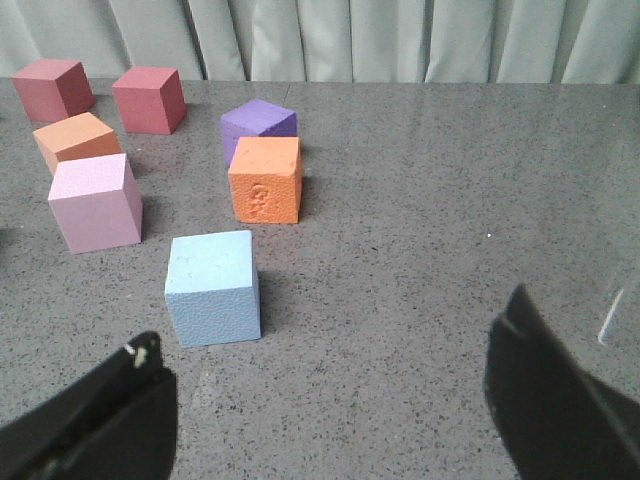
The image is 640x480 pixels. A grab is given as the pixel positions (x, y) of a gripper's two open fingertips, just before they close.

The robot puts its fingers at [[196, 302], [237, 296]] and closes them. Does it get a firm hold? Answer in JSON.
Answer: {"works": false, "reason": "too_narrow"}

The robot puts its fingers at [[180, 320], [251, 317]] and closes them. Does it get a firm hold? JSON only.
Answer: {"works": false, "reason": "too_narrow"}

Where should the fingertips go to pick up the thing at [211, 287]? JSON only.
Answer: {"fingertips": [[162, 294], [271, 283]]}

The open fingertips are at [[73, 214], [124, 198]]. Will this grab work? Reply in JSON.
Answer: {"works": false, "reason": "too_narrow"}

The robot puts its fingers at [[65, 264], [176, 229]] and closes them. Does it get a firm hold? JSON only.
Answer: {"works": false, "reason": "misses"}

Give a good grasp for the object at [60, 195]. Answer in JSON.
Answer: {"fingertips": [[52, 216], [146, 185]]}

